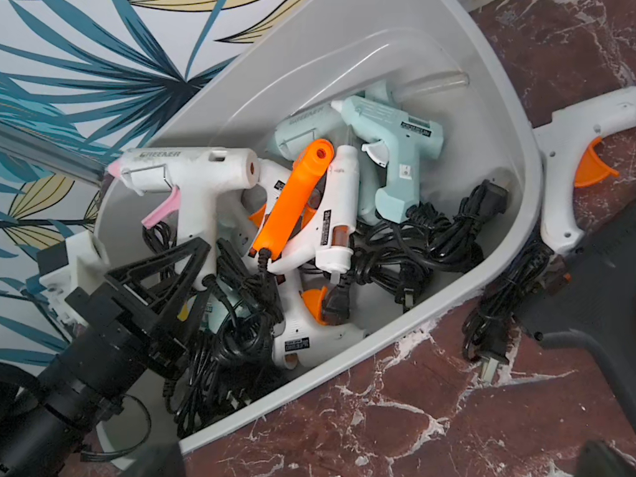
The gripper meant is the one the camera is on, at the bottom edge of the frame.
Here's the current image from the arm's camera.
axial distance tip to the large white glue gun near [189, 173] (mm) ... 368
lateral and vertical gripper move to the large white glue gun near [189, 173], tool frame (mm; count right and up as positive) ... (-206, -68)
